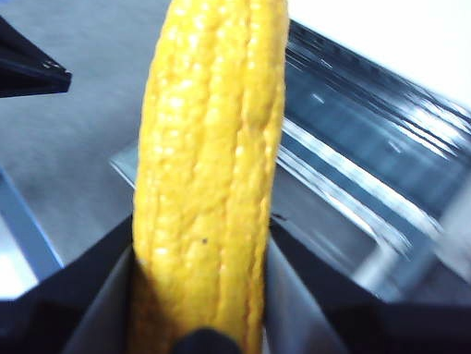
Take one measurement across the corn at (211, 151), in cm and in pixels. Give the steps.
Real size ~ 3.3 cm
Opposite edges: (139, 145), (274, 158)
Size in pixels = sqrt((274 - 139)**2 + (158 - 145)**2) = 136 px
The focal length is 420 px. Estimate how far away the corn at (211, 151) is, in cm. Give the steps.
Depth = focal length * real size / size in pixels = 420 * 3.3 / 136 = 10.2 cm
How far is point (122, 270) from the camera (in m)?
0.098
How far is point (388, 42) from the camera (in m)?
0.292
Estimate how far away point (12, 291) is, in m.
0.431
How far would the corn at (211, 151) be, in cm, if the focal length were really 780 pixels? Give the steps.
Depth = focal length * real size / size in pixels = 780 * 3.3 / 136 = 18.9 cm
